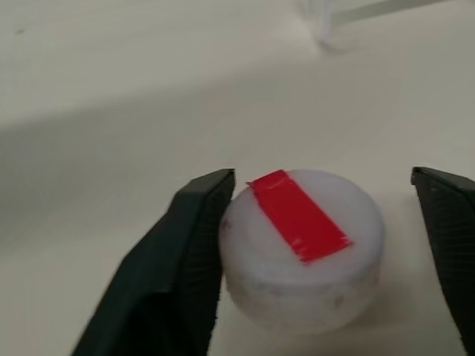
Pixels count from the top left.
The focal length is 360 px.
How far does the cap lie from the point of view of this shot?
74 mm
Across, is the cap bigger than 19 mm? Answer yes or no.
yes
